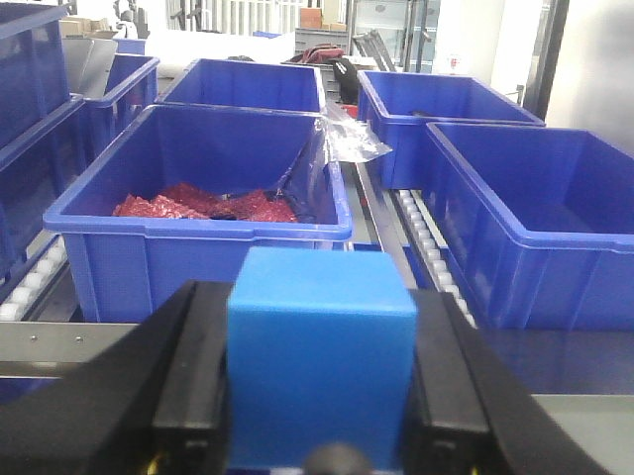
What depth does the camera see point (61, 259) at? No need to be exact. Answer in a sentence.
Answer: Measured from the camera, point (61, 259) is 79 cm away.
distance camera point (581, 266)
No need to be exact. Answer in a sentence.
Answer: From the lens, point (581, 266) is about 61 cm away.
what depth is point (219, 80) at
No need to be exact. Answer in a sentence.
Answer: The camera sees point (219, 80) at a depth of 136 cm.
